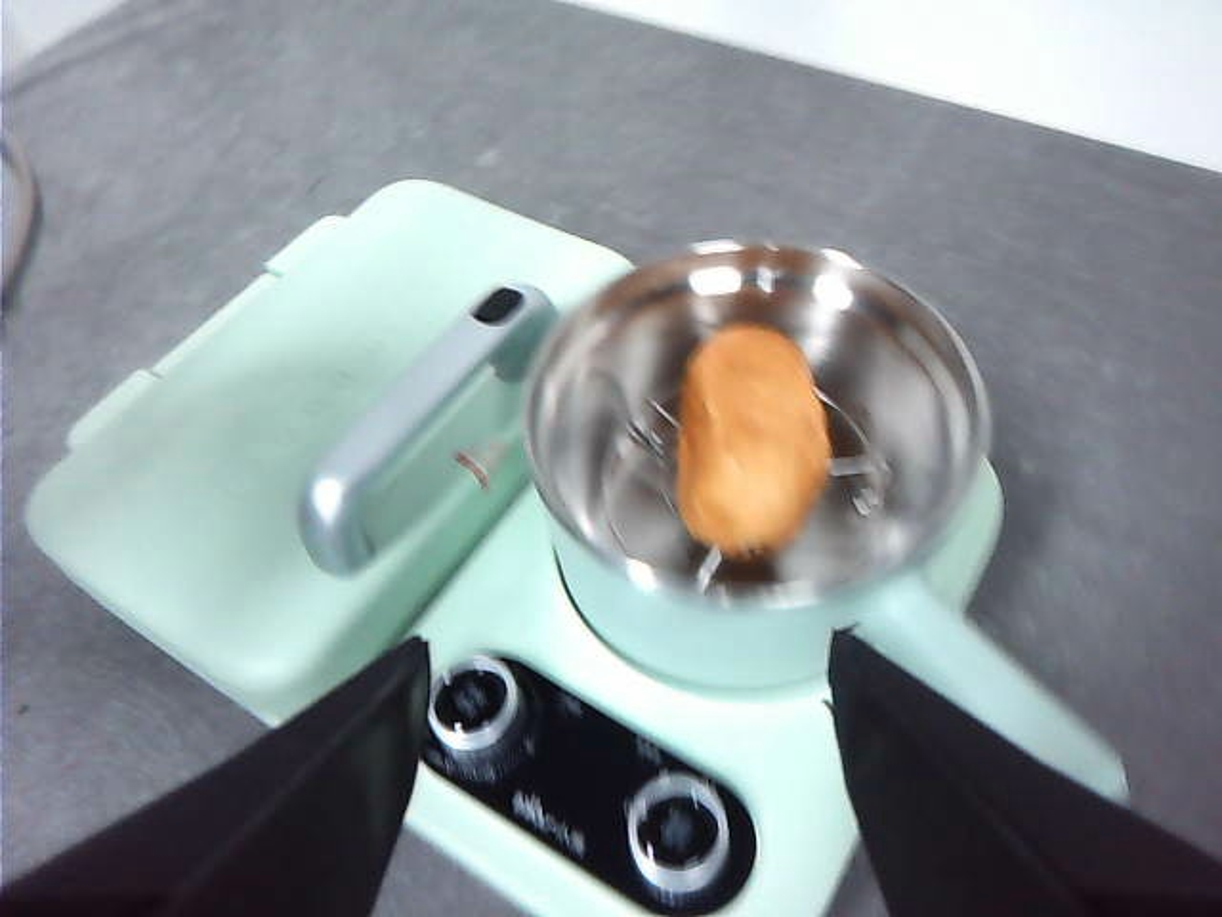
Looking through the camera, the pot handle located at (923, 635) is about 26.6 centimeters away.
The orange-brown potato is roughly 5.3 centimeters across.
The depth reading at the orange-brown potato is 29.4 centimeters.
